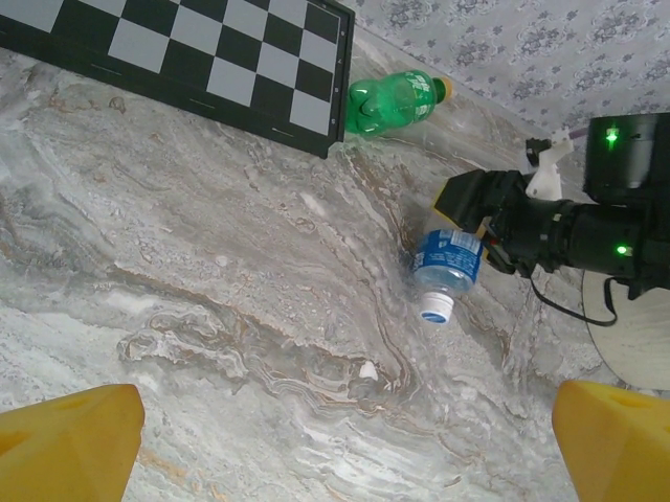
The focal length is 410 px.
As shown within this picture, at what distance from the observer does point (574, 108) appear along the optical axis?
649 millimetres

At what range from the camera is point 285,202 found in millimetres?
417

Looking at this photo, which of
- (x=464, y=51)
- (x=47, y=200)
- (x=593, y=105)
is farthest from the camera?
(x=593, y=105)

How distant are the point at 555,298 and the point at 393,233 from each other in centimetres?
27.8

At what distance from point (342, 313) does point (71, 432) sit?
0.35 metres

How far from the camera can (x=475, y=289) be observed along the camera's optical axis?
508 millimetres

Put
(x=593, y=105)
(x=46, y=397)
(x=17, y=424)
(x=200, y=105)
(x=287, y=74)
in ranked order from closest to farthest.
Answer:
(x=17, y=424), (x=46, y=397), (x=200, y=105), (x=287, y=74), (x=593, y=105)

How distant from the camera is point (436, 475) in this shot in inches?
16.32

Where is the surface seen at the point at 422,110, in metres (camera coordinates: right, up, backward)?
(0.096, 0.164, -0.476)

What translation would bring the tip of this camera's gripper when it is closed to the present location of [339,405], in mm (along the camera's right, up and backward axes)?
(-2, -110, -294)

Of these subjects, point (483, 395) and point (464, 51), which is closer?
point (483, 395)

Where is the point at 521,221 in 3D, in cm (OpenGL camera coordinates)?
(16.4, 2.8, -37.0)

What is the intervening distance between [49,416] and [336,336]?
33.9 cm

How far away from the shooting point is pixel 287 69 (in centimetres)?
41.1

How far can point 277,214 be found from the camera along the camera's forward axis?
41.0 centimetres

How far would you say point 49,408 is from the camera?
0.08m

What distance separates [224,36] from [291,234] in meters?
0.20

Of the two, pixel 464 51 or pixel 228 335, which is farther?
pixel 464 51

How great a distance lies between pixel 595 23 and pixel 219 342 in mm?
586

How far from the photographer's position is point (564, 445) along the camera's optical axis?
0.09 meters

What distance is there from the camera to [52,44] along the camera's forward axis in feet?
1.05

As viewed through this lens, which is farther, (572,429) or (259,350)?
(259,350)

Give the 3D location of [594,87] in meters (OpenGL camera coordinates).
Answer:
(0.380, 0.246, -0.607)

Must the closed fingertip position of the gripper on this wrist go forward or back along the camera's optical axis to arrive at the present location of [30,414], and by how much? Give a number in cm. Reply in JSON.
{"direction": "back", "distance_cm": 1.8}

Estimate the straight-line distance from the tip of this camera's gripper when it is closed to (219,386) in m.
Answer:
0.28

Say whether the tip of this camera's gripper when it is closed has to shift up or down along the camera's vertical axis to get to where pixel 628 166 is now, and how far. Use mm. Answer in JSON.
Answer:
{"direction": "up", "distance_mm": 96}

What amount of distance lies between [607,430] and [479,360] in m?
0.43
